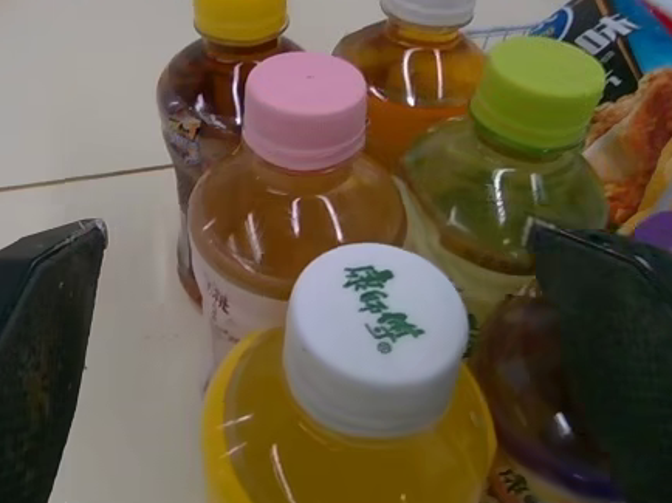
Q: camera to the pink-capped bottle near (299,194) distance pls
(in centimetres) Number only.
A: 16.0
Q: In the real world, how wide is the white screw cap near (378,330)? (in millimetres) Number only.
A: 28
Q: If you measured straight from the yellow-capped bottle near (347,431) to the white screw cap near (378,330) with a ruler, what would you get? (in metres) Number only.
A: 0.018
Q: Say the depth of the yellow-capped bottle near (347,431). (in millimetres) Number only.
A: 100
